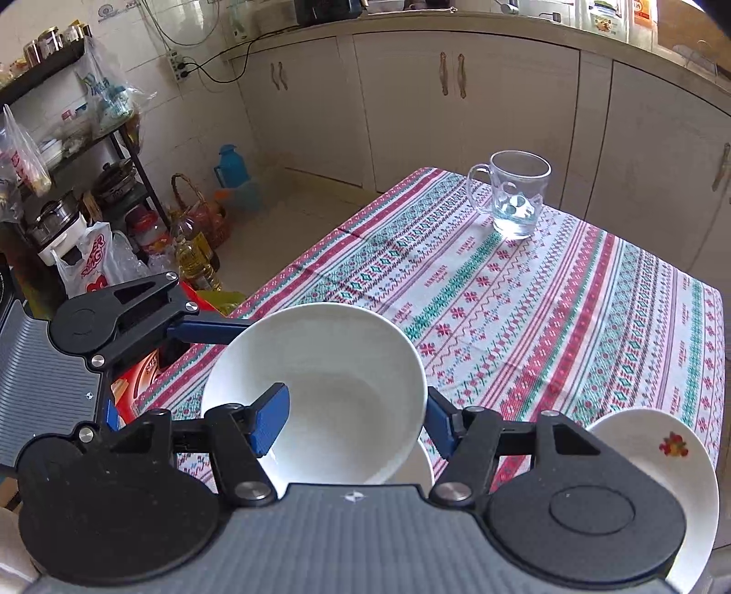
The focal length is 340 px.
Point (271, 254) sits 140.5 cm from the camera.
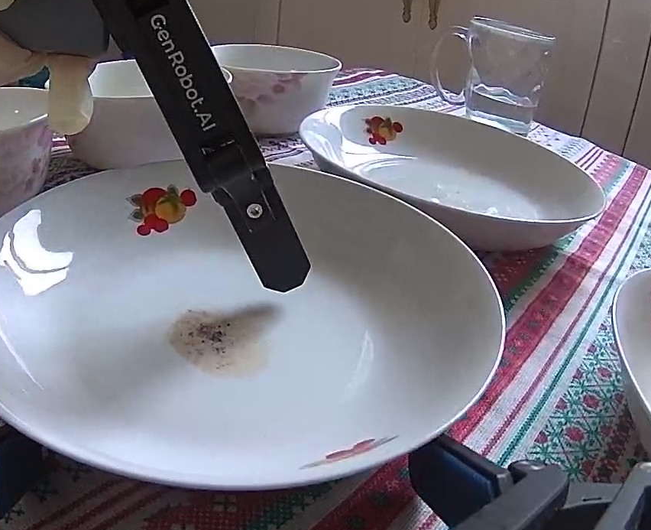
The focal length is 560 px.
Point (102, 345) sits 18.2 cm from the camera.
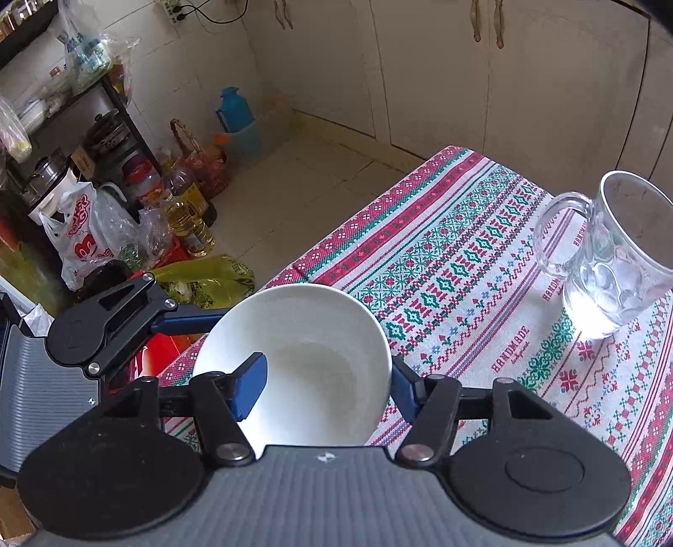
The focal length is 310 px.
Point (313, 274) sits 25.3 cm from the camera.
